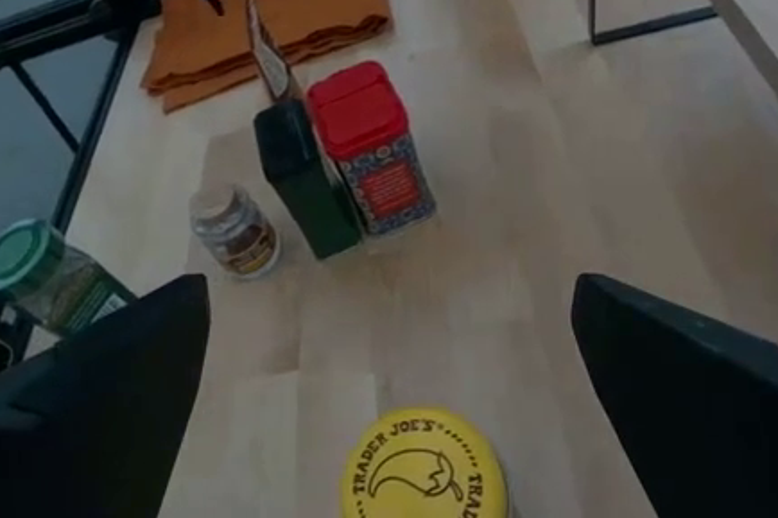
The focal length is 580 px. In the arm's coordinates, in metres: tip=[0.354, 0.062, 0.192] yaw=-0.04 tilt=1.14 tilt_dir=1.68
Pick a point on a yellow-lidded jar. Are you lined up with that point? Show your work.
Yellow-lidded jar: at (416, 465)
Going straight down, the gripper lands at: (463, 456)
Error right in the picture ≈ -0.014 m
Error up in the picture ≈ -0.001 m
Picture right, in the arm's axes = (cos(yaw), sin(yaw)) = (cos(-0.04), sin(-0.04)) = (0.999, -0.040)
Picture up, in the arm's axes = (-sin(yaw), cos(yaw)) = (0.040, 0.999)
Move = error right · picture right + error up · picture up = -0.014 · (0.999, -0.040) + (-0.001) · (0.040, 0.999) = (-0.014, 0.000) m
Target = tip + move = (0.354, 0.062) + (-0.014, 0.000) = (0.340, 0.062) m
Distance to move = √((-0.014)² + 0.000²) = 0.014 m
Lined up (within 0.02 m)? 0.014 < 0.02, so yes
